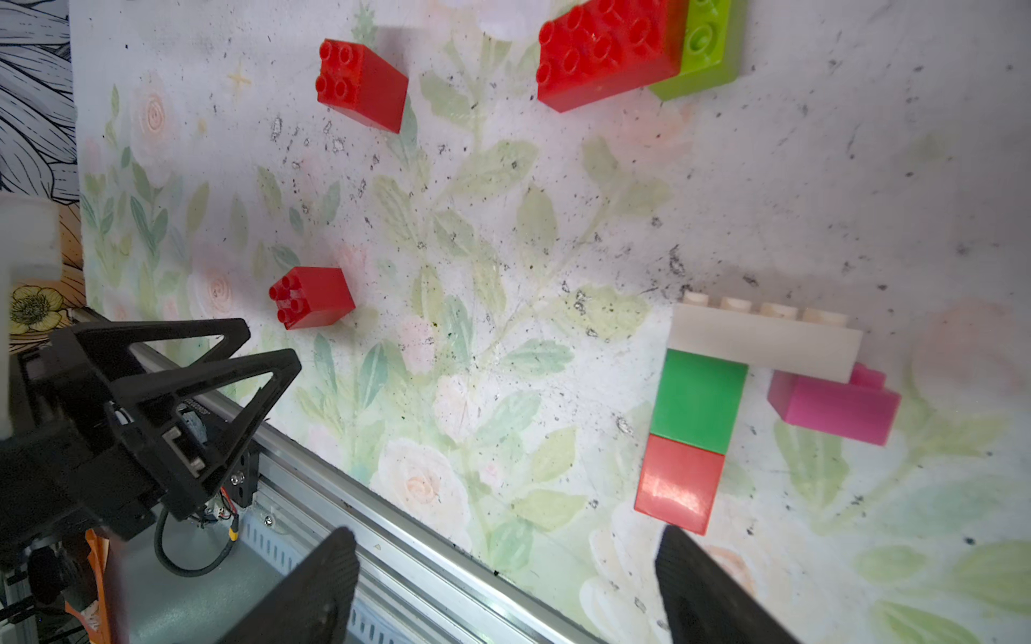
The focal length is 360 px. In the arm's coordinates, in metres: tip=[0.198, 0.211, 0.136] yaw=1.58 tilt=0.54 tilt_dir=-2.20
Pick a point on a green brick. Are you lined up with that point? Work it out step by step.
Green brick: pixel (703, 383)
Spot straight below the gripper: (602, 399)
Offset right in the image ≈ 0.048 m
Offset up in the image ≈ 0.023 m
Image right, in the arm's axes = (cos(yaw), sin(yaw)) = (cos(1.58), sin(1.58)) = (-0.009, 1.000)
Image up, in the arm's axes = (-sin(yaw), cos(yaw)) = (-1.000, -0.009)
Move = offset right × image right + offset up × image up = 0.048 × (-0.009, 1.000) + 0.023 × (-1.000, -0.009) = (-0.023, 0.048) m
Target = tip + move = (0.198, 0.211) + (-0.023, 0.048) = (0.175, 0.259) m
Distance to move = √((-0.023)² + 0.048²) = 0.053 m
Lined up (within 0.02 m)? 0.053 ≥ 0.02, so no
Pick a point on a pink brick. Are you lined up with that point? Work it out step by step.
Pink brick: pixel (850, 410)
Spot straight below the gripper: (602, 399)
Offset right in the image ≈ 0.097 m
Offset up in the image ≈ 0.019 m (measured parallel to the ground, though from here the point appears below the landing spot)
Image right, in the arm's axes = (cos(yaw), sin(yaw)) = (cos(1.58), sin(1.58)) = (-0.009, 1.000)
Image up, in the arm's axes = (-sin(yaw), cos(yaw)) = (-1.000, -0.009)
Move = offset right × image right + offset up × image up = 0.097 × (-0.009, 1.000) + 0.019 × (-1.000, -0.009) = (-0.020, 0.097) m
Target = tip + move = (0.198, 0.211) + (-0.020, 0.097) = (0.178, 0.308) m
Distance to move = √((-0.020)² + 0.097²) = 0.099 m
Lined up (within 0.02 m)? 0.099 ≥ 0.02, so no
